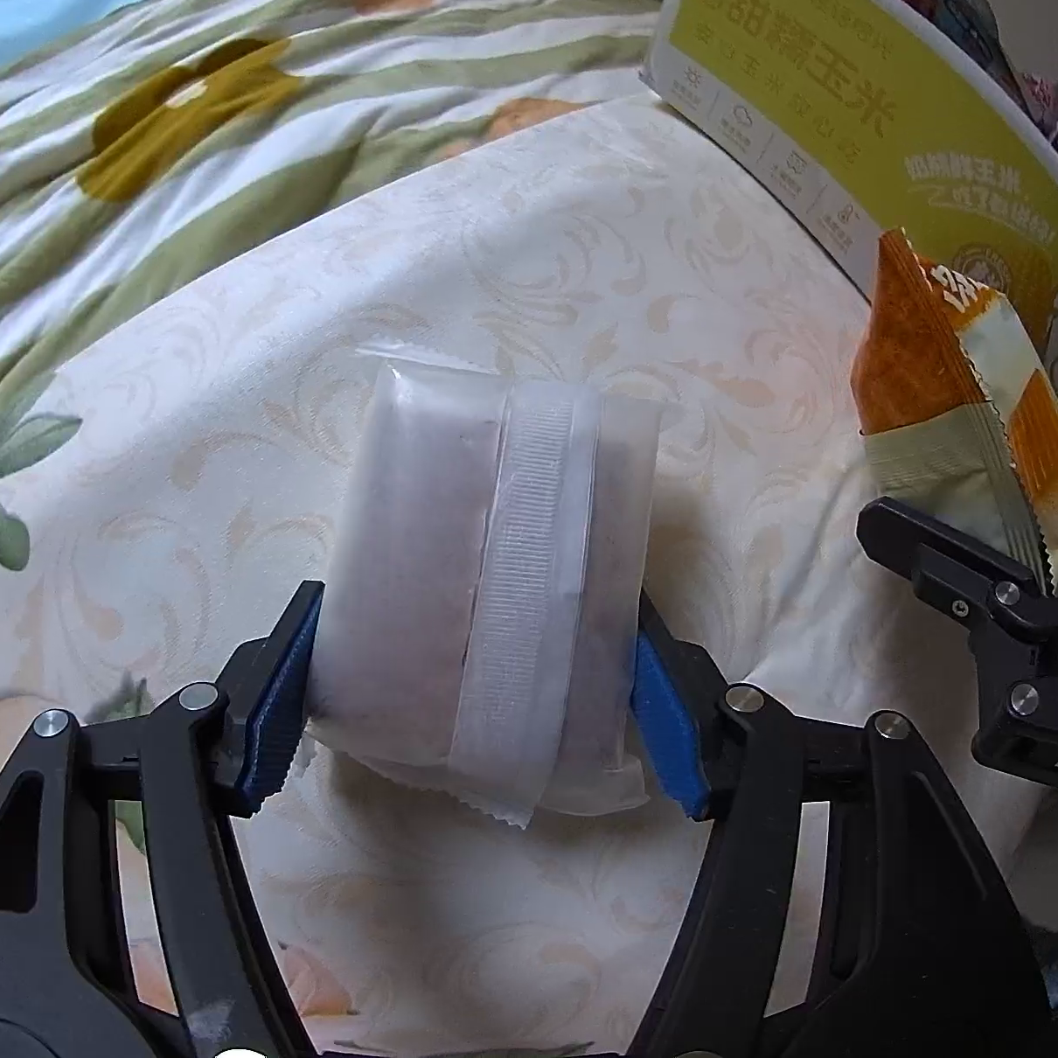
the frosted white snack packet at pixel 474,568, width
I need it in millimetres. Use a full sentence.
In reality, the frosted white snack packet at pixel 474,568 is 60 millimetres wide.

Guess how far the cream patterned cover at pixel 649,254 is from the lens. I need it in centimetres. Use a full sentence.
From where the picture was taken, the cream patterned cover at pixel 649,254 is about 18.2 centimetres away.

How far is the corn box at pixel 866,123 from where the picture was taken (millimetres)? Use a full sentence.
Looking through the camera, the corn box at pixel 866,123 is about 143 millimetres away.

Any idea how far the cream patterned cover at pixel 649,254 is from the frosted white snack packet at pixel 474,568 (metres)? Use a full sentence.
The frosted white snack packet at pixel 474,568 lies at a distance from the cream patterned cover at pixel 649,254 of about 0.143 metres.

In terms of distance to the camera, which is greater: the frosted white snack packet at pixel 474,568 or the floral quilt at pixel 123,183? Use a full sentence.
In terms of distance to the camera, between the frosted white snack packet at pixel 474,568 and the floral quilt at pixel 123,183 the larger belongs to the floral quilt.

